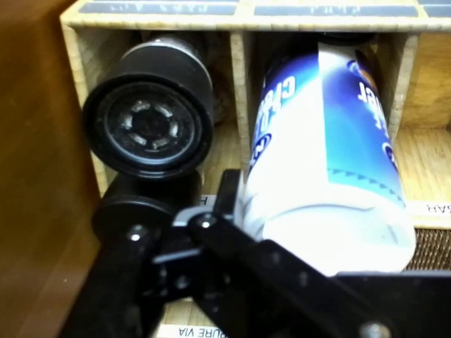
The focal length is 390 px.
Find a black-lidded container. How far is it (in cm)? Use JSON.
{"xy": [149, 105], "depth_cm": 18.4}
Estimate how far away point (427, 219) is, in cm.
27.3
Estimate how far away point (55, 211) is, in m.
0.238
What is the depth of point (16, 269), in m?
0.206
